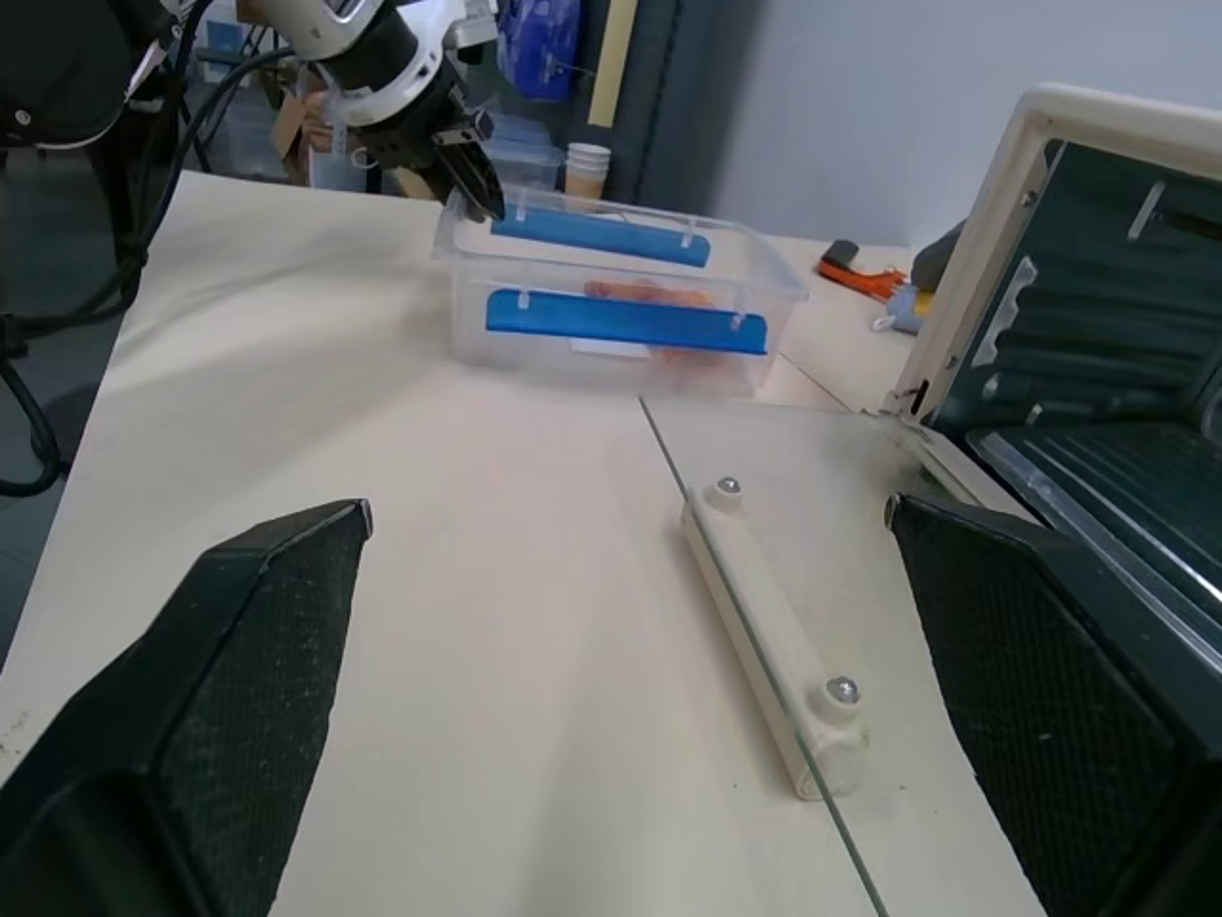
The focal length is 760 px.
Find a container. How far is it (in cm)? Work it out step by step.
Position in the image: (575, 291)
Opposite edges: (452, 268), (784, 325)
Apparent span = √((784 − 452)² + (325 − 268)²) = 337 px
Real span ≈ 18.2 cm
Depth = focal length × real span ÷ apparent span = 760 × 18.2 ÷ 337 = 41.0 cm
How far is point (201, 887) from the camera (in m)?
0.058
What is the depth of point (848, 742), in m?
0.213
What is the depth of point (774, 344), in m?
0.427
